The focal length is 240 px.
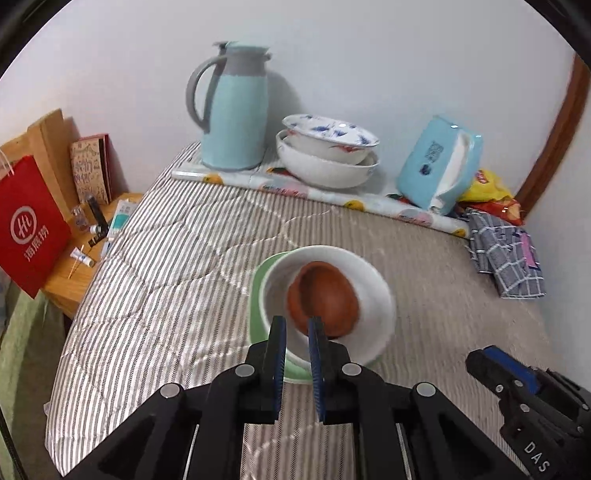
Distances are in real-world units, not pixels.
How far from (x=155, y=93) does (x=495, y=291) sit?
859mm

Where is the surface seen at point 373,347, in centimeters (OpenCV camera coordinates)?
(6.7, 9.1, 18.6)

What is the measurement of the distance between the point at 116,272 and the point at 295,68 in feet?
1.60

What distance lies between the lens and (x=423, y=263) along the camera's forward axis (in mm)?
365

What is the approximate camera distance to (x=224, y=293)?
0.27m

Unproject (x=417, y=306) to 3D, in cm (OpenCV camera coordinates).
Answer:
(17.3, 9.0, 30.3)

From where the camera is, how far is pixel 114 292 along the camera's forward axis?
0.769 feet

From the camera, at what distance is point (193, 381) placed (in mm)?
192

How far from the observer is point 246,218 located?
1.184 feet

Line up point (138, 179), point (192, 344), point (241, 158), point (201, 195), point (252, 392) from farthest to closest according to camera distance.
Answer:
point (138, 179)
point (241, 158)
point (201, 195)
point (192, 344)
point (252, 392)

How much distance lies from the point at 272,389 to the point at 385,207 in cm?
39.8

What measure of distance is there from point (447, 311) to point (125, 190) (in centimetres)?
86.3

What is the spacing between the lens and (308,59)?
39.7 cm

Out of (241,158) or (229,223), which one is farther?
(241,158)

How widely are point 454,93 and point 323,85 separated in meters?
0.31

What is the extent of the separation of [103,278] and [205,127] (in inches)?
11.60

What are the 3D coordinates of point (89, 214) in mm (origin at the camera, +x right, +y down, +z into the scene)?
(-525, -82, 452)

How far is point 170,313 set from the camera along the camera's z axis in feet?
0.78

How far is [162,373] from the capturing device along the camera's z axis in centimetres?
18.9

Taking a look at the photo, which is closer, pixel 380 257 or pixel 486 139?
pixel 380 257

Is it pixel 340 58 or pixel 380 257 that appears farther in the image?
pixel 340 58

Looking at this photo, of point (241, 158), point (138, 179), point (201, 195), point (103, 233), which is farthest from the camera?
point (138, 179)

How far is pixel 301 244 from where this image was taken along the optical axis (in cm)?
34.3
